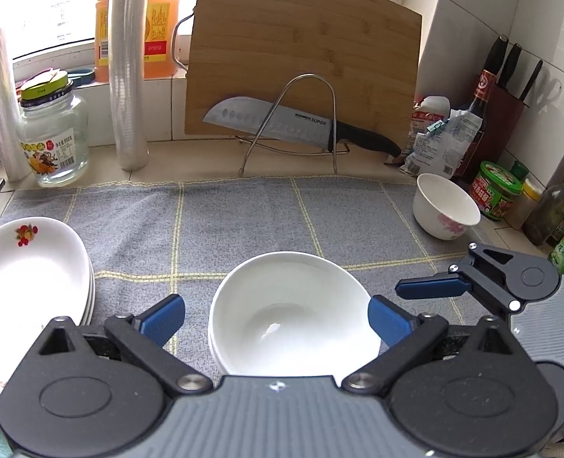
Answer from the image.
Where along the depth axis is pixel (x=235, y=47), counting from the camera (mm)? 310mm
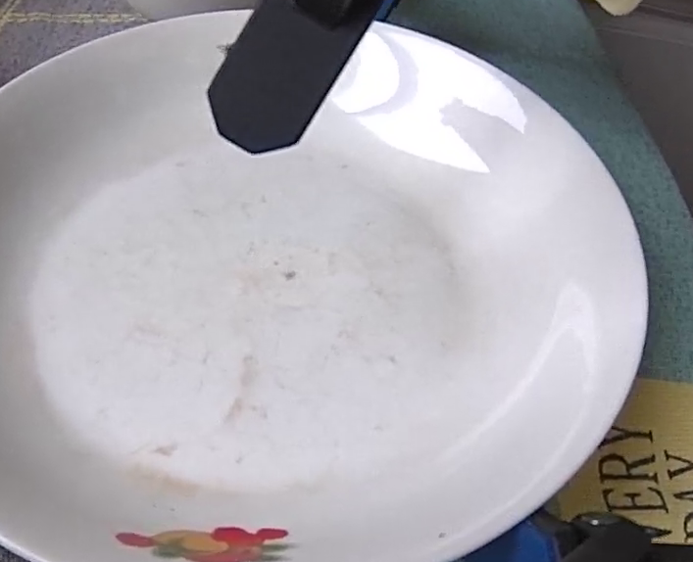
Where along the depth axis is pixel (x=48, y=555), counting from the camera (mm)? 101mm
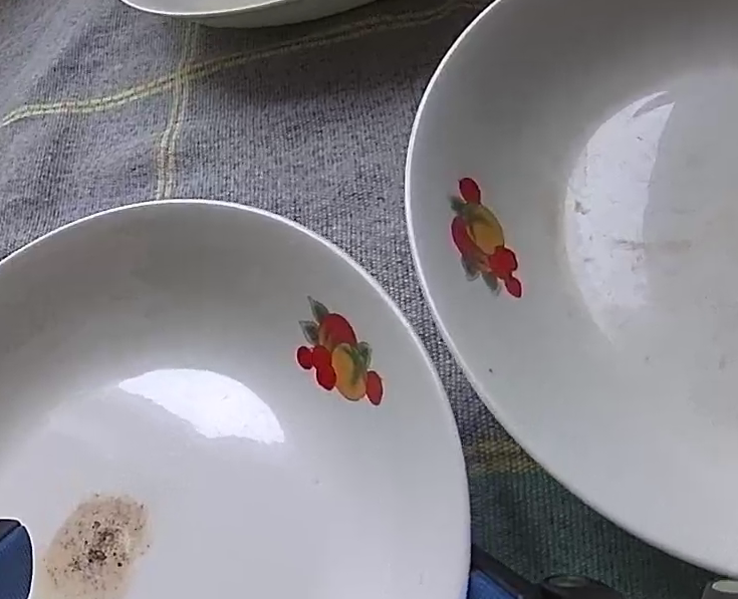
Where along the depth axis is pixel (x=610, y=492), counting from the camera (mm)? 128mm
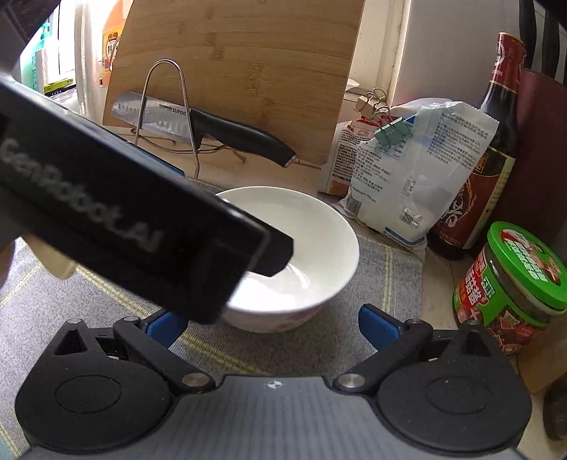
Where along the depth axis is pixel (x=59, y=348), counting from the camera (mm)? 58mm
